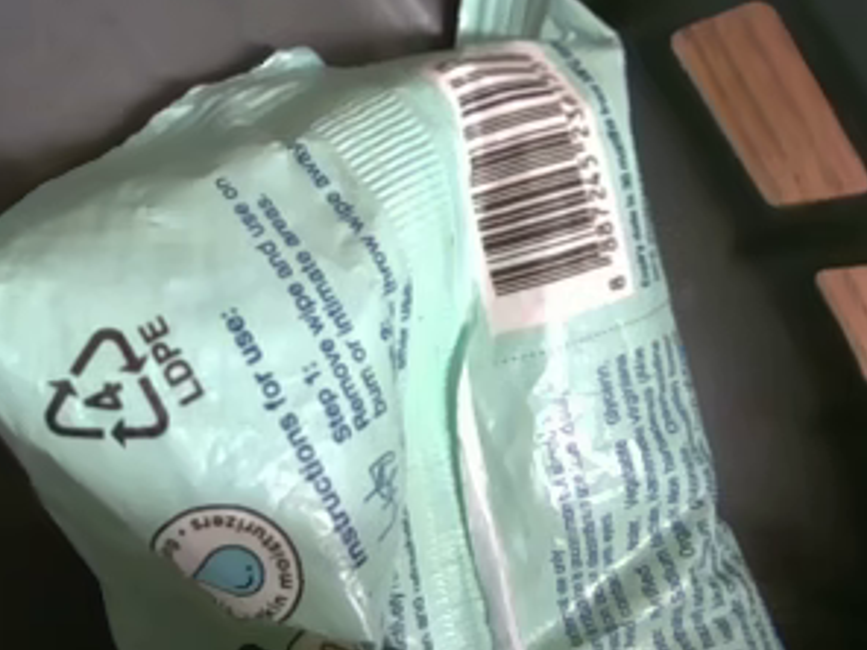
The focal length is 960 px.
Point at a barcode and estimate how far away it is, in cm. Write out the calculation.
Position in the image: (549, 226)
Edges: (508, 50), (565, 314)
Size in pixels = sqrt((565 - 508)**2 + (314 - 50)**2) = 270 px
True size ~ 2.7 cm
Distance from the camera = focal length * true size / size in pixels = 960 * 2.7 / 270 = 9.6 cm
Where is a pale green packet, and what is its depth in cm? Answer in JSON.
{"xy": [300, 338], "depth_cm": 8.2}
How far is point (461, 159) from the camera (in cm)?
9.4
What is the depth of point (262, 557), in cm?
8.1
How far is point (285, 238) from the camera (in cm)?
8.3
